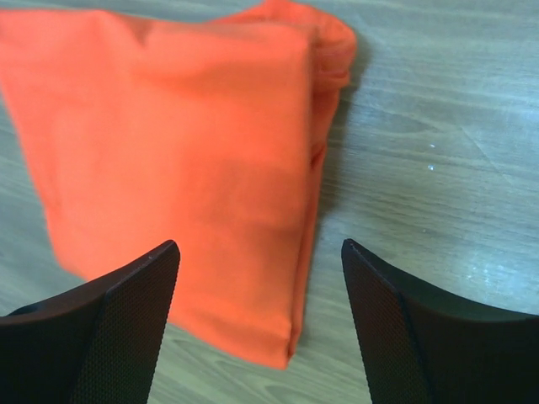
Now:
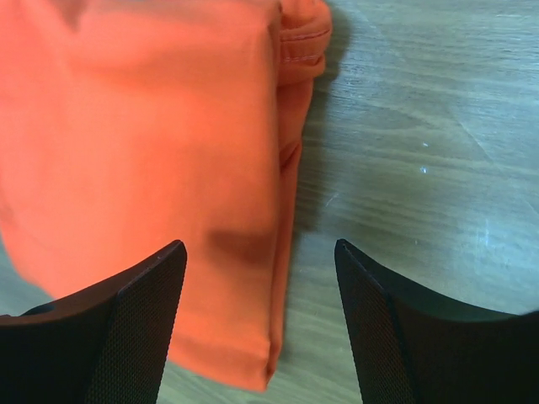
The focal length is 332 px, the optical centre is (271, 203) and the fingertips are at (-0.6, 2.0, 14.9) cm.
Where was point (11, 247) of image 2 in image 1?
[54, 237]
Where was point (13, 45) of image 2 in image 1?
[89, 61]
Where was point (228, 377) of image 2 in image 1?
[253, 354]
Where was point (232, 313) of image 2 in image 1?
[260, 293]
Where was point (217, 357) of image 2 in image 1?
[243, 335]
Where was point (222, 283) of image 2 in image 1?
[251, 269]
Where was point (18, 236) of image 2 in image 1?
[63, 226]
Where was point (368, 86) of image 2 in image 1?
[384, 96]
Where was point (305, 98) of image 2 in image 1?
[331, 106]
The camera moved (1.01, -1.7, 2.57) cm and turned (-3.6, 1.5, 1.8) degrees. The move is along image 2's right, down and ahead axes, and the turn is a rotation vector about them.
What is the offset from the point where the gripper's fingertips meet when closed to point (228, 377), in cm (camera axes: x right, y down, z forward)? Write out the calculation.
In image 1: (253, 354)
Lens distortion: small
Without the rotation = (253, 354) rotated by (3.6, -1.5, -1.8) degrees = (249, 330)
Shift in y = 330 - 377 = -47 px
Pixels from centre = 330 - 203 = 127 px
Depth = (focal length × move down - pixels from centre × move ahead) / shift = (332 × (-1.7) - 127 × 2.57) / (-47) = (-564.4 - 326.39) / (-47) = -890.79 / (-47) = 19.0 cm
Right of the camera = (x - centre x) × depth / focal length = (228 - 271) × 19.0 / 332 = -2.5 cm
Down from the camera = (y - centre y) × depth / focal length = (377 - 203) × 19.0 / 332 = 10.0 cm
From the fingertips = (right, down, depth) - fingertips = (-2.5, 10.0, 19.0) - (-0.6, 2.0, 14.9) = (-1.9, 8.0, 4.1) cm
Would closing now pinch that exact spot? no
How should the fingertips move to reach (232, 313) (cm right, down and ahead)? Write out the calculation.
In image 1: (260, 293)
Lens distortion: small
Without the rotation = (260, 293) rotated by (3.6, -1.5, -1.8) degrees = (254, 271)
Shift in y = 271 - 313 = -42 px
Pixels from centre = 271 - 203 = 68 px
Depth = (focal length × move down - pixels from centre × move ahead) / shift = (332 × (-1.7) - 68 × 2.57) / (-42) = (-564.4 - 174.76) / (-42) = -739.16 / (-42) = 17.6 cm
Right of the camera = (x - centre x) × depth / focal length = (232 - 271) × 17.6 / 332 = -2.1 cm
Down from the camera = (y - centre y) × depth / focal length = (313 - 203) × 17.6 / 332 = 5.8 cm
From the fingertips = (right, down, depth) - fingertips = (-2.1, 5.8, 17.6) - (-0.6, 2.0, 14.9) = (-1.5, 3.8, 2.7) cm
Would closing now pinch that exact spot? no
